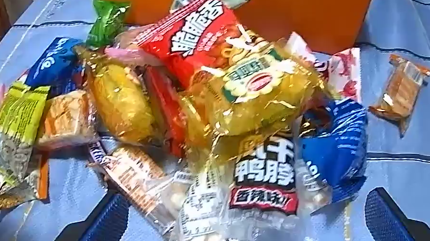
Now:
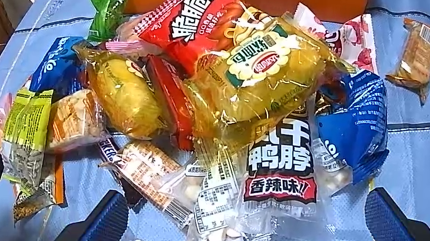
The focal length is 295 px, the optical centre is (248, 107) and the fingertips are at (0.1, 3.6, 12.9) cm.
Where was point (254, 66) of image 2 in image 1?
[249, 85]
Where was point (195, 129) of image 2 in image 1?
[187, 138]
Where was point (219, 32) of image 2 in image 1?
[217, 51]
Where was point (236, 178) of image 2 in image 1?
[222, 188]
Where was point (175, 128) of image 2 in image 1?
[168, 135]
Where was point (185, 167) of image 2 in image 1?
[173, 174]
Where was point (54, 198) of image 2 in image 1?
[38, 193]
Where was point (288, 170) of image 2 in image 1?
[272, 184]
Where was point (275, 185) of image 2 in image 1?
[259, 196]
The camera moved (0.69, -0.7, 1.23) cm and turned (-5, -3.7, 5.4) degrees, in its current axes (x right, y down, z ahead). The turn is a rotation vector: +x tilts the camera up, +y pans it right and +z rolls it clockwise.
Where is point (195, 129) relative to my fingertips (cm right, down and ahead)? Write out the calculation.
Match in image 1: (187, 138)
Lens distortion: small
With the camera's turn undone = (187, 138) rotated by (5, 3.7, -5.4) degrees = (209, 117)
Parallax in x = 209 - 195 = 14 px
Pixels from centre = 209 - 248 = -39 px
Depth = (focal length * move right - pixels from centre * move ahead) / parallax = (295 * 0.69 - (-39) * 1.23) / 14 = (203.55 - (-47.97)) / 14 = 251.52 / 14 = 18.0 cm
Right of the camera = (x - centre x) * depth / focal length = (195 - 248) * 18.0 / 295 = -3.2 cm
Down from the camera = (y - centre y) * depth / focal length = (129 - 107) * 18.0 / 295 = 1.3 cm
Offset = (right, down, depth) - fingertips = (-3.2, 1.3, 18.0) - (0.1, 3.6, 12.9) = (-3.3, -2.3, 5.1) cm
Between the fingers? no
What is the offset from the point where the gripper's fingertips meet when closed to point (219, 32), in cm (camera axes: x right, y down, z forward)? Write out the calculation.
Match in image 1: (217, 51)
Lens distortion: small
With the camera's turn undone = (217, 51) rotated by (5, 3.7, -5.4) degrees = (229, 27)
Parallax in x = 229 - 219 = 10 px
Pixels from centre = 229 - 248 = -19 px
Depth = (focal length * move right - pixels from centre * move ahead) / parallax = (295 * 0.69 - (-19) * 1.23) / 10 = (203.55 - (-23.37)) / 10 = 226.92 / 10 = 22.7 cm
Right of the camera = (x - centre x) * depth / focal length = (219 - 248) * 22.7 / 295 = -2.2 cm
Down from the camera = (y - centre y) * depth / focal length = (32 - 107) * 22.7 / 295 = -5.8 cm
Offset = (right, down, depth) - fingertips = (-2.2, -5.8, 22.7) - (0.1, 3.6, 12.9) = (-2.3, -9.4, 9.8) cm
Between the fingers? no
